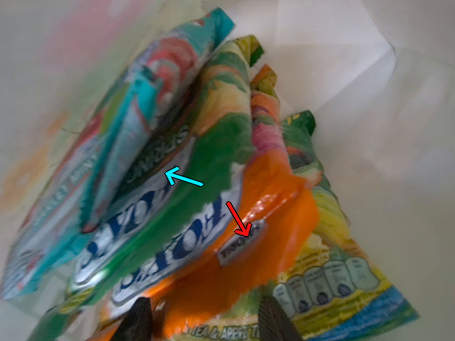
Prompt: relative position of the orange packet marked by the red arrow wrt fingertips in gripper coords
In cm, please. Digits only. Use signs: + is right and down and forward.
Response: +1.6, -2.6, +0.8

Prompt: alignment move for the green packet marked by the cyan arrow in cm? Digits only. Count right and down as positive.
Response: -1.4, -3.3

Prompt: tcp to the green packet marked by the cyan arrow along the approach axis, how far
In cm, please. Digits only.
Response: 3.6

